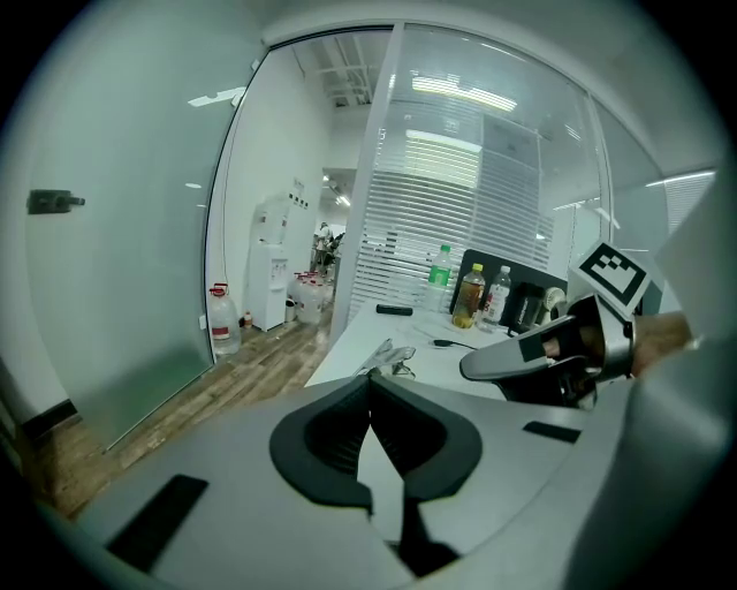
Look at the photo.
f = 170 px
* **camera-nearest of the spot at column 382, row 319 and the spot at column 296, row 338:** spot at column 382, row 319
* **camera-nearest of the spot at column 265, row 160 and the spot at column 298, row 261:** spot at column 265, row 160
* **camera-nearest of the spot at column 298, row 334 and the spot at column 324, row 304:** spot at column 298, row 334
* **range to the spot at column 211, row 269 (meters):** 1.13
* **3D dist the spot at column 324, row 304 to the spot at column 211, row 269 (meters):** 1.65
